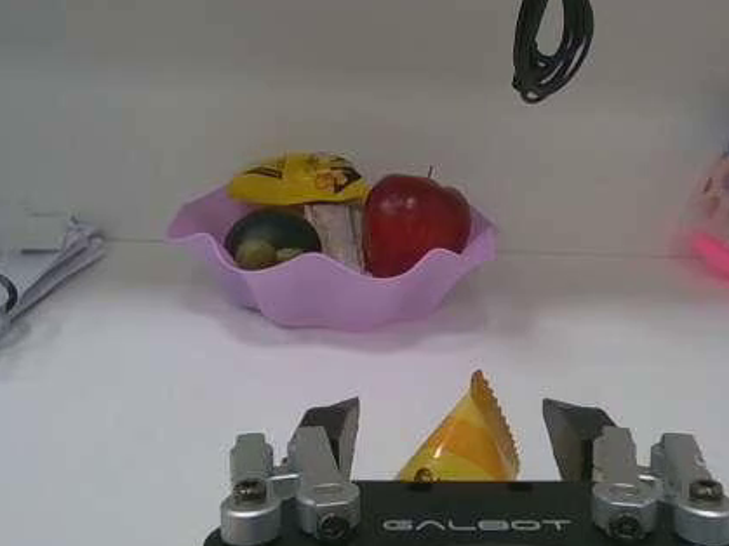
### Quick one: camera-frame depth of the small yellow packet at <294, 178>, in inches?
Depth: 18.4 inches.

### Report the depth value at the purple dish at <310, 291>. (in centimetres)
I'd say 39.4 centimetres.

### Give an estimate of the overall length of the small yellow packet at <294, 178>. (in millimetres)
Looks like 86 millimetres.

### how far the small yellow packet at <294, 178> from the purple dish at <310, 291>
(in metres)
0.108 metres

